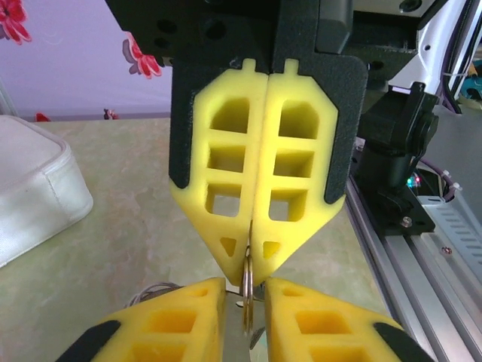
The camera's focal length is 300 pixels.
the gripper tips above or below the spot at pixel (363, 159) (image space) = Below.
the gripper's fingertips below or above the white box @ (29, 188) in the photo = Below.
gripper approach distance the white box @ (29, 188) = 20.9 cm.
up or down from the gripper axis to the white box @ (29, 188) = Down.
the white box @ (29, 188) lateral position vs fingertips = Left 24.2 cm.
